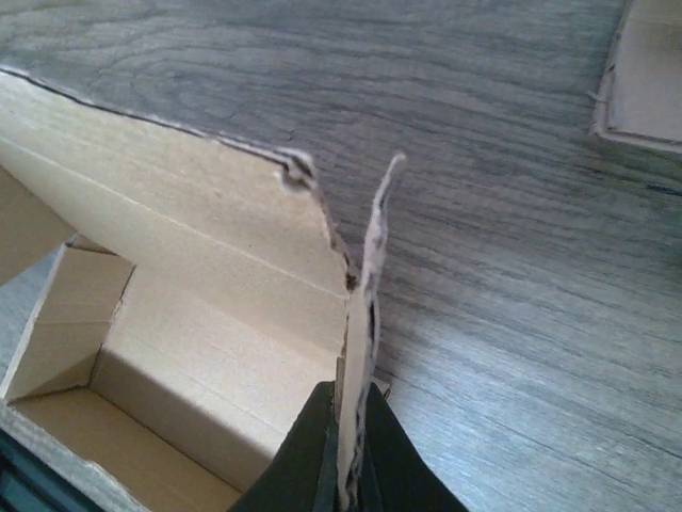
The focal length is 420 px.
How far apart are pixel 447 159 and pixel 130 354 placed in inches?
8.60

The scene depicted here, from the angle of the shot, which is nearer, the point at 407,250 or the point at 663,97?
the point at 663,97

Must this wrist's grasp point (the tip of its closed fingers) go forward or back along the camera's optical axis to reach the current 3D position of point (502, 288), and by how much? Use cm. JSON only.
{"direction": "forward", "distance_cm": 10.1}

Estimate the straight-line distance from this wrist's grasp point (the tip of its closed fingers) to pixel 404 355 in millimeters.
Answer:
123

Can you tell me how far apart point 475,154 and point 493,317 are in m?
0.079

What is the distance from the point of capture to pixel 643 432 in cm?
17.5

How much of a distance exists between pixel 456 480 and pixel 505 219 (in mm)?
129

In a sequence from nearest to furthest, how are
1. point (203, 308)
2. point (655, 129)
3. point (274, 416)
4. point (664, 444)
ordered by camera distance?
point (655, 129), point (664, 444), point (274, 416), point (203, 308)

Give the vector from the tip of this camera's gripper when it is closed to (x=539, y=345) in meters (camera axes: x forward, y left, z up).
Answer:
(0.095, -0.091, -0.007)

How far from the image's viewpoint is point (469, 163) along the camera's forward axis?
204 millimetres

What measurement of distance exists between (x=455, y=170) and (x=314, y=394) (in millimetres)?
154

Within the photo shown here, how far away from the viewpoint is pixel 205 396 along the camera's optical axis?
233 mm

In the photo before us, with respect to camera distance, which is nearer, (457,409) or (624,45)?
(624,45)

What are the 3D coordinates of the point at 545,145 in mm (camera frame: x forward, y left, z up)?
(191, -95, 51)

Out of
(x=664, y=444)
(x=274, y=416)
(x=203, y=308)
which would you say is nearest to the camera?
(x=664, y=444)

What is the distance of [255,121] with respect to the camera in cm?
25.0

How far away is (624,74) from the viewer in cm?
16.3

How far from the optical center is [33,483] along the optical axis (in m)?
0.316

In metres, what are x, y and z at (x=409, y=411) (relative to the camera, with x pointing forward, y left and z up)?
(0.211, -0.036, -0.079)

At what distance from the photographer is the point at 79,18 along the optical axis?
31.0 cm

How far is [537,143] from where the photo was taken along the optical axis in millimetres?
192

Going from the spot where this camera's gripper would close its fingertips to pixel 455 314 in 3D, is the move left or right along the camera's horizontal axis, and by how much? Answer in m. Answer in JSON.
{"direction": "right", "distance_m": 0.056}

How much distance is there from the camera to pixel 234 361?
229mm

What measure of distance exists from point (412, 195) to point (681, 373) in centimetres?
13.8

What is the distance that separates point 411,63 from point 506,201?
87 mm

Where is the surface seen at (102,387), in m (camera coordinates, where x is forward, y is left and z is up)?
(0.260, 0.149, -0.083)
